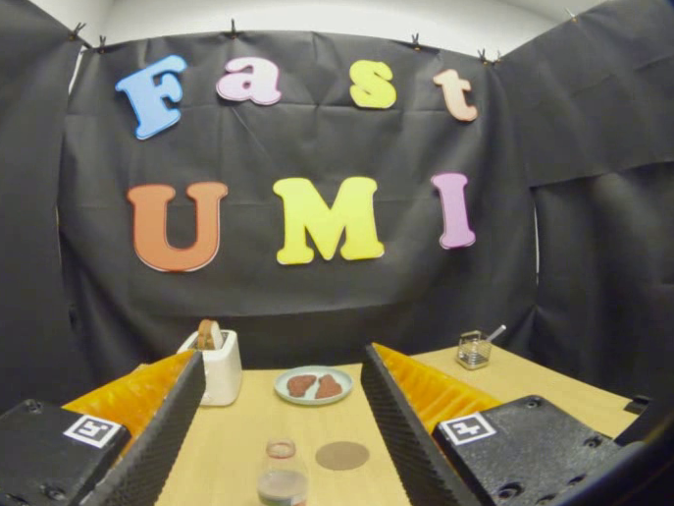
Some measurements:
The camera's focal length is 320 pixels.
(1) How far from the camera would you say the surface at x=363, y=154 is?
A: 219.7 centimetres B: 105.7 centimetres C: 50.9 centimetres
Solution: B
(2) Quick one: depth of the surface at x=520, y=167?
A: 56.8 centimetres B: 120.1 centimetres
Solution: B
(3) Could you estimate how far the surface at x=64, y=411 is from the camera?
A: 27.7 centimetres B: 12.7 centimetres C: 5.9 centimetres D: 2.7 centimetres
Solution: C
(4) Measure how far the surface at x=363, y=154 and the surface at x=424, y=245 are from each other.
A: 40.7 centimetres B: 21.8 centimetres C: 76.2 centimetres
Solution: A
